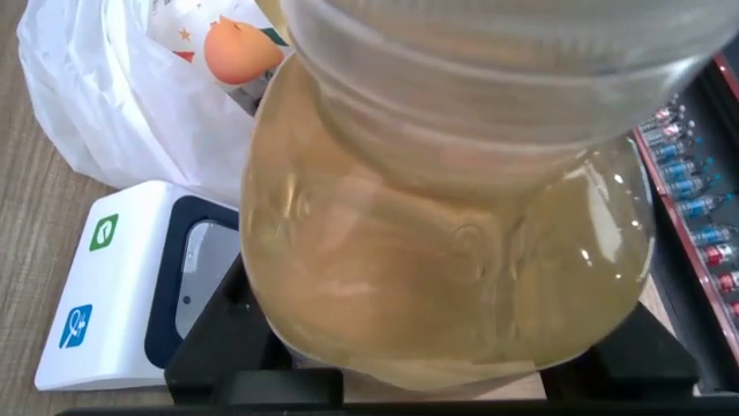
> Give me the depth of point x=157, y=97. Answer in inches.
7.4
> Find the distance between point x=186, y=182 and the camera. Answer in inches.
7.9
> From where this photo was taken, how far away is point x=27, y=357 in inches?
6.8
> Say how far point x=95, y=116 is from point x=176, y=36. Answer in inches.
2.4
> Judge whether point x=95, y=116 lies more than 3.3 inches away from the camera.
yes
